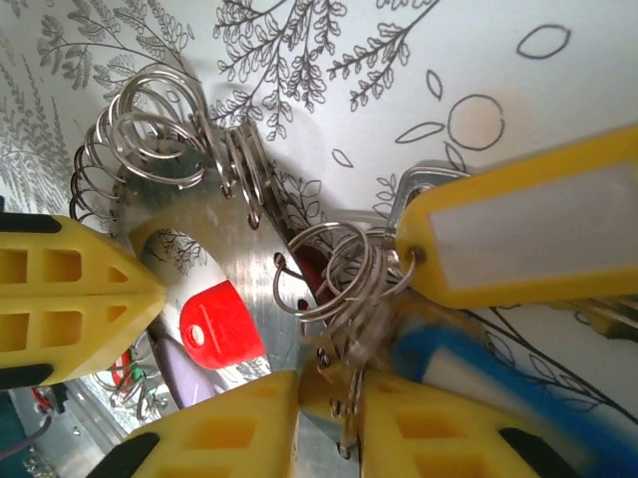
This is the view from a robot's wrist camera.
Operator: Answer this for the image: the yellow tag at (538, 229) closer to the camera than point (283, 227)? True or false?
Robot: true
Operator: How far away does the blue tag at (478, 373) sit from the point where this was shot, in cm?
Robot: Approximately 7.4 cm.
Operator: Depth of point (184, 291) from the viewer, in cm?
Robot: Somewhere near 14.5 cm.
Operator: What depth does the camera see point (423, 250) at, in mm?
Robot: Its depth is about 71 mm.
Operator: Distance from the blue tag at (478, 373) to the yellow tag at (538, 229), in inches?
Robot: 1.2 in
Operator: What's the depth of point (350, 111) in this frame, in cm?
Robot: Maybe 7.7 cm.
